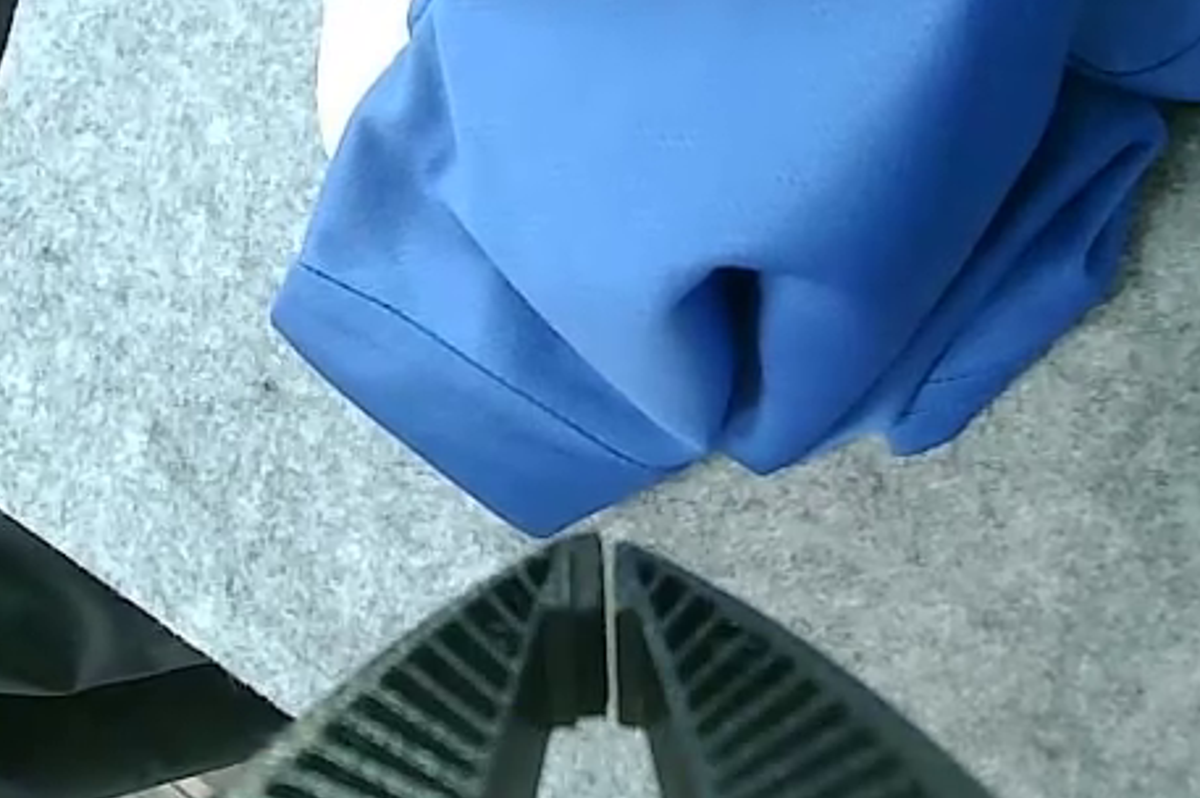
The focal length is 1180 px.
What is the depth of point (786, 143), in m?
0.149
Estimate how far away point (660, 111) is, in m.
0.161
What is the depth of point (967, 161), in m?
0.151
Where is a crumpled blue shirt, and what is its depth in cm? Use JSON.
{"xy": [807, 103], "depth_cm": 14.7}
